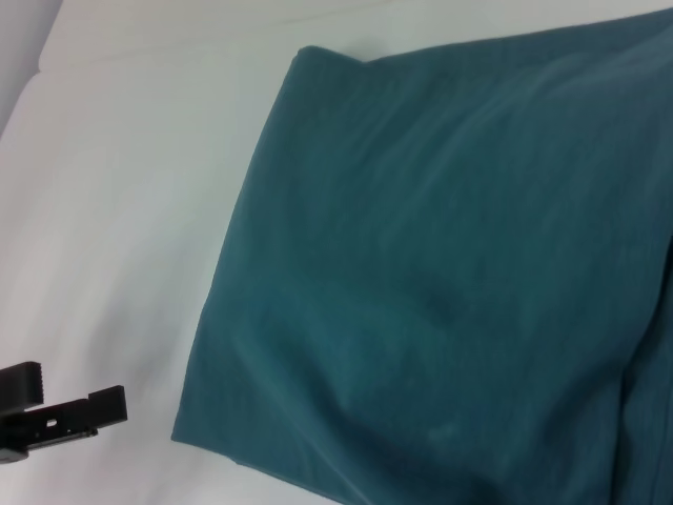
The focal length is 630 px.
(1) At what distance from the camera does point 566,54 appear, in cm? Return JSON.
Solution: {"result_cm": 30.5}
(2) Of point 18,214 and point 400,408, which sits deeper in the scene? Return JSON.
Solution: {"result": "point 18,214"}
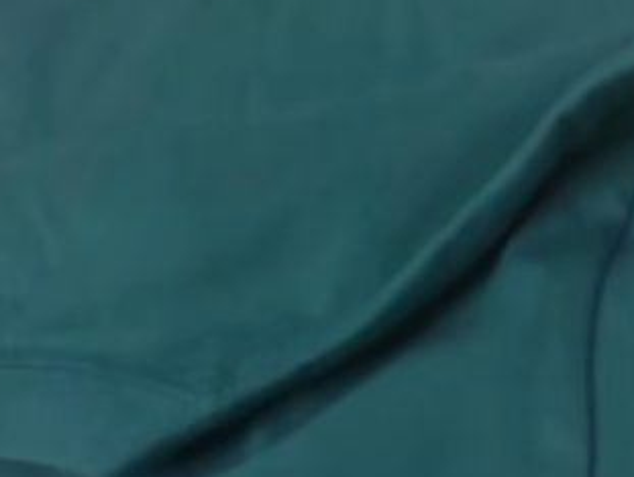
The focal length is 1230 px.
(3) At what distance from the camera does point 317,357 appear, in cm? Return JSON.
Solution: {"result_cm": 26.9}
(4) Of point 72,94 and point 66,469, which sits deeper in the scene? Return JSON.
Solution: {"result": "point 72,94"}
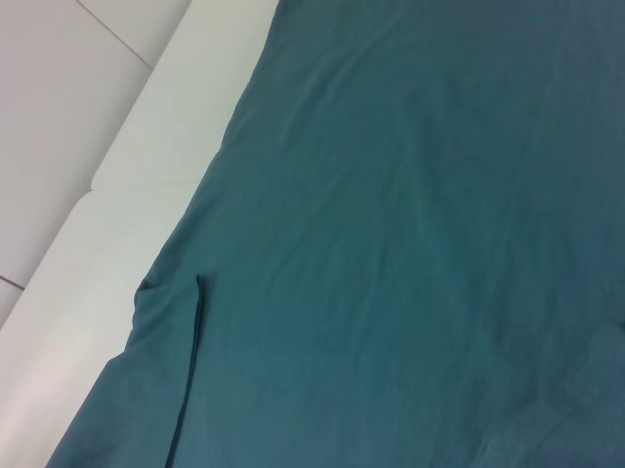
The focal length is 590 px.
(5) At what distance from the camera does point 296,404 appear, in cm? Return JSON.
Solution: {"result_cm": 39.5}
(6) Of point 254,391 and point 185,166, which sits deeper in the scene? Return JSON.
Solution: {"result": "point 185,166"}
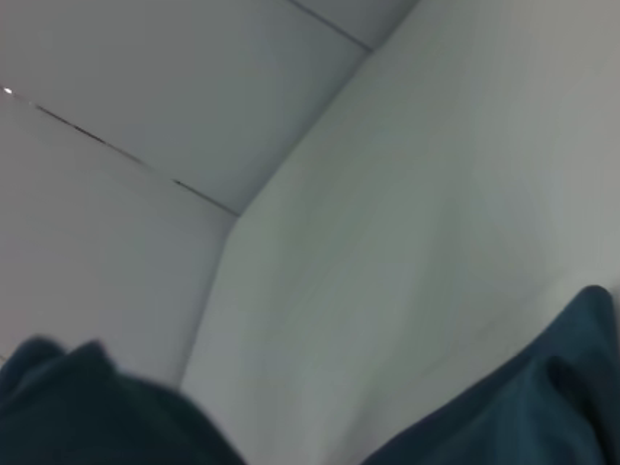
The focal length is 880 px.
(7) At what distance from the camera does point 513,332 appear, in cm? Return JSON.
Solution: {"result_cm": 48.3}
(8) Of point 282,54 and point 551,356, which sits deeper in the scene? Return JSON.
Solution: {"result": "point 282,54"}
